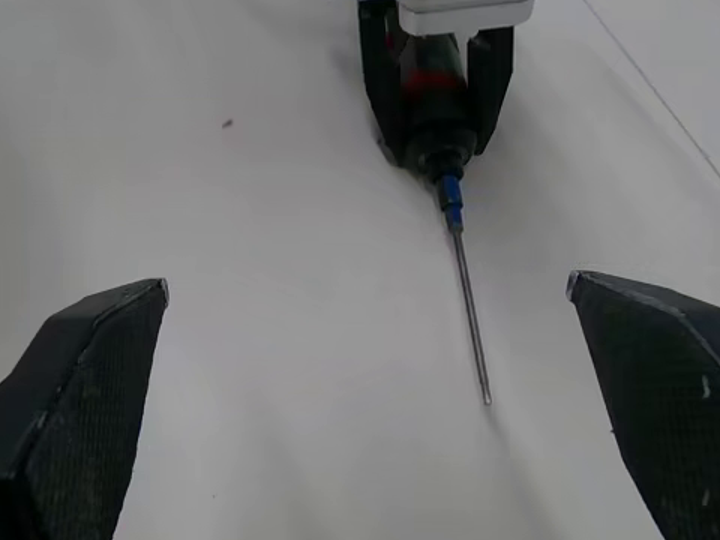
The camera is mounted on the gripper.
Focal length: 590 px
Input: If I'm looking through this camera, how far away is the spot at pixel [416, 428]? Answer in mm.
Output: 233 mm
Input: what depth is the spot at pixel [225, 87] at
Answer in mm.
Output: 281 mm
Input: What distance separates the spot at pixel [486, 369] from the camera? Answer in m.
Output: 0.249 m
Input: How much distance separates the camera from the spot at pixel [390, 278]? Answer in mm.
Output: 259 mm
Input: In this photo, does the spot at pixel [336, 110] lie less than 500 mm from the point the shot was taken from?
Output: Yep
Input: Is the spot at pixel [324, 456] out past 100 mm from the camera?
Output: Yep
